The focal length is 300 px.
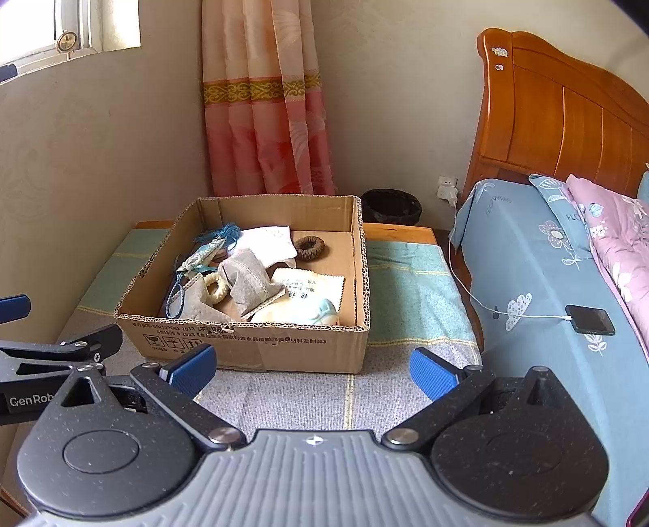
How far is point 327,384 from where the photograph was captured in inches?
11.41

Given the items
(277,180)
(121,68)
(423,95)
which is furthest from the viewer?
(423,95)

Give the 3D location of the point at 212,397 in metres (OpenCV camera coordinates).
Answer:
(-0.104, 0.121, 0.279)

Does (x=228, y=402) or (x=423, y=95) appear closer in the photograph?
(x=228, y=402)

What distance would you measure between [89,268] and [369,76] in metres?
1.087

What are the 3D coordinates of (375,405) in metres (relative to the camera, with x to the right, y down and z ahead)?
(0.059, 0.124, 0.272)

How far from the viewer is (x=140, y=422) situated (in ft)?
0.181

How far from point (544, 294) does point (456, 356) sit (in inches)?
17.83

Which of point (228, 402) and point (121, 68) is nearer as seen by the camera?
point (228, 402)

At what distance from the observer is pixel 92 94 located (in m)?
0.323

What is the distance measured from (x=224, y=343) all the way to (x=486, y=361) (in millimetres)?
790

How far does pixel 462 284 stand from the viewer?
1014 millimetres

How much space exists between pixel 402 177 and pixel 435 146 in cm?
20.1

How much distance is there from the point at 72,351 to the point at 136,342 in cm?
19.5

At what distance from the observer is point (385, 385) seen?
28.6cm

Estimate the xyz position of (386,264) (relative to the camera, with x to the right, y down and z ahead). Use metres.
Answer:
(0.101, -0.021, 0.420)

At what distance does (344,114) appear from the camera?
104.8 centimetres

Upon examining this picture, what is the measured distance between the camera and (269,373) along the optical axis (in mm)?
298

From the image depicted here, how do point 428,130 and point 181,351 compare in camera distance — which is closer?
point 181,351

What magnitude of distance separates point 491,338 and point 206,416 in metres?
0.897

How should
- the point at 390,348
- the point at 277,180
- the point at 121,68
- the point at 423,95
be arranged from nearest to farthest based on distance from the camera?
the point at 390,348
the point at 121,68
the point at 277,180
the point at 423,95

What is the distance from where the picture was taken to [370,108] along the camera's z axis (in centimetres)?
102.3

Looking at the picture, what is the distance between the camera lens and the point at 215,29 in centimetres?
56.5
